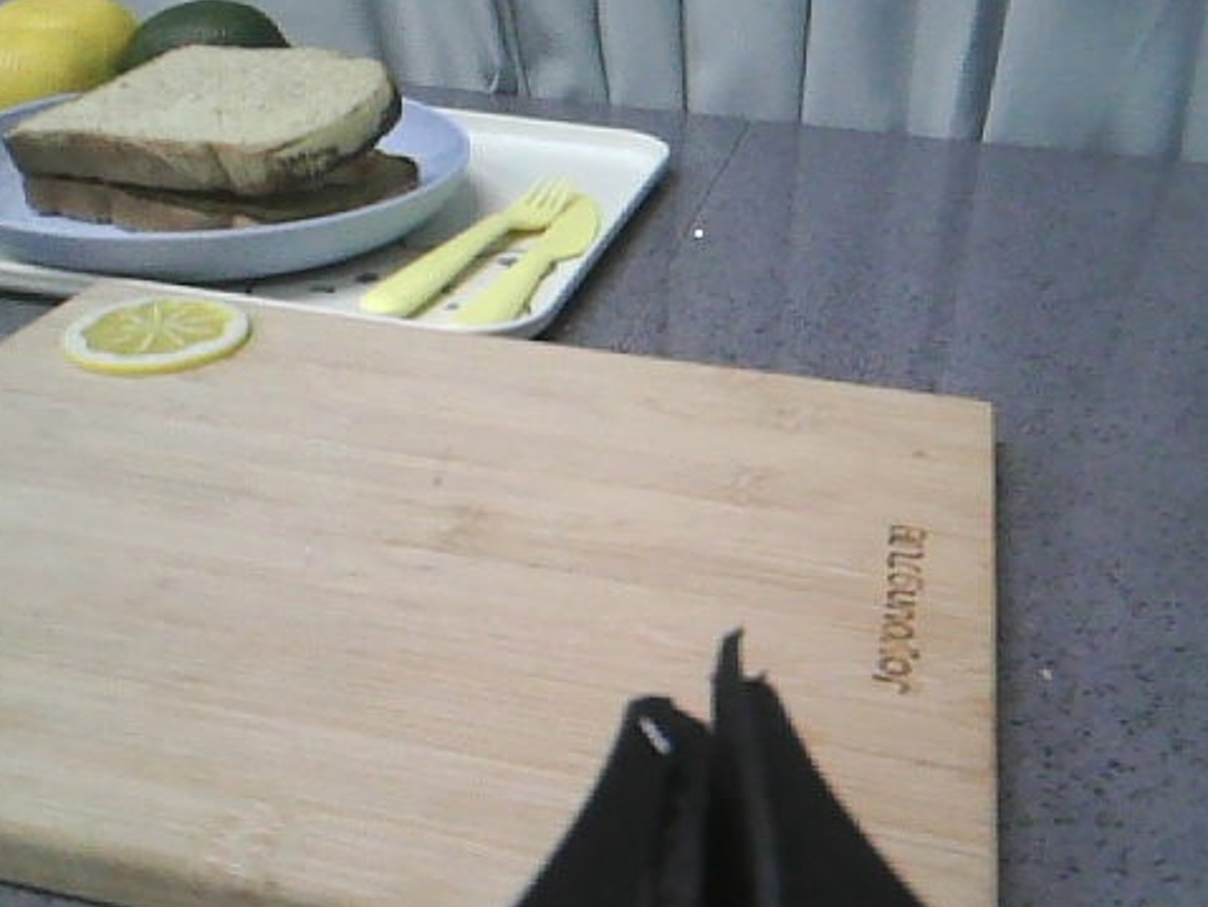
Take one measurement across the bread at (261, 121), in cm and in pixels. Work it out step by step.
Physical size ≈ 15.0 cm
Edges: (34, 115), (390, 125)
Size in pixels = √((390 - 34)² + (125 - 115)²) = 356 px
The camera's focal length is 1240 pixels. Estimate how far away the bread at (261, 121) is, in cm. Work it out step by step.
Distance from the camera = focal length × physical size / size in pixels = 1240 × 15.0 / 356 = 52.2 cm
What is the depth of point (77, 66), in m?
0.631
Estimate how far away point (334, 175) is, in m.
0.529
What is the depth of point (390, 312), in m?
0.475
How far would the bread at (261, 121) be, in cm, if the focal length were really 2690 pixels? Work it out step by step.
Distance from the camera = focal length × physical size / size in pixels = 2690 × 15.0 / 356 = 113.3 cm
